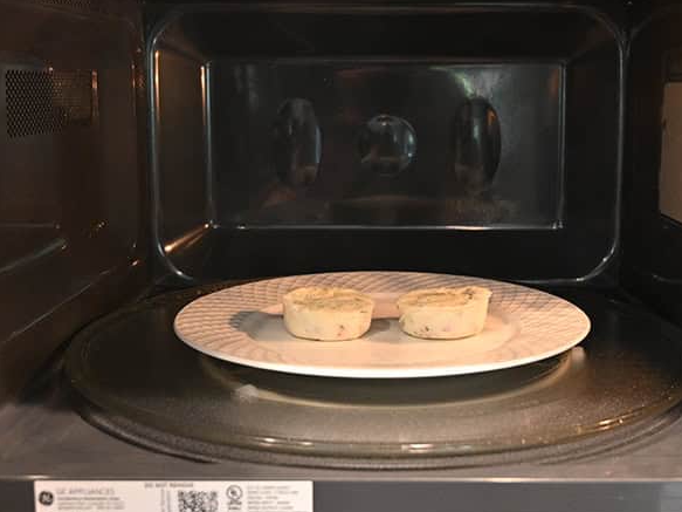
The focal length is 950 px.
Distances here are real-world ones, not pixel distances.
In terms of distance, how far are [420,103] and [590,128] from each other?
0.22 meters

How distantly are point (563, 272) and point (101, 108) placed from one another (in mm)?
610

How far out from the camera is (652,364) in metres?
0.84

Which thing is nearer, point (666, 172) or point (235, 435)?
point (235, 435)

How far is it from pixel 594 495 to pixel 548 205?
65 cm

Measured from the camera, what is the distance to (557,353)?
79 centimetres

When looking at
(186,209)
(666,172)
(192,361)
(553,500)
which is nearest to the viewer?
(553,500)

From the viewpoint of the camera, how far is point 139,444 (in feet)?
2.32

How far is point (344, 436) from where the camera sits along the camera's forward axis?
691mm

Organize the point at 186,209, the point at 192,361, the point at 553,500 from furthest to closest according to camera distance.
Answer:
the point at 186,209 > the point at 192,361 > the point at 553,500

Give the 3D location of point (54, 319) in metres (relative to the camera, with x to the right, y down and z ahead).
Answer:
(-0.28, 0.06, 0.95)

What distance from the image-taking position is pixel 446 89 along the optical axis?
121 centimetres

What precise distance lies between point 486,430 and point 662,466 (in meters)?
0.12

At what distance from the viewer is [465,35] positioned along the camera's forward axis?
118cm

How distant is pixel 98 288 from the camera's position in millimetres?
1072

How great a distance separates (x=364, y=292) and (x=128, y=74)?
0.39 metres

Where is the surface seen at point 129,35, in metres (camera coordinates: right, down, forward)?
(-0.25, -0.26, 1.13)

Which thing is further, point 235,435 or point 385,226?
point 385,226

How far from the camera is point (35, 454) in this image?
70 cm

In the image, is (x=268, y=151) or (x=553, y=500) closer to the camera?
(x=553, y=500)

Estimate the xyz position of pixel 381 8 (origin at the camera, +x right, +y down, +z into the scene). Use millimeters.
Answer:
(50, -299, 1141)

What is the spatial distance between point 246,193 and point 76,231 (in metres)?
0.29

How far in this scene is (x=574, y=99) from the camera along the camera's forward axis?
120 centimetres
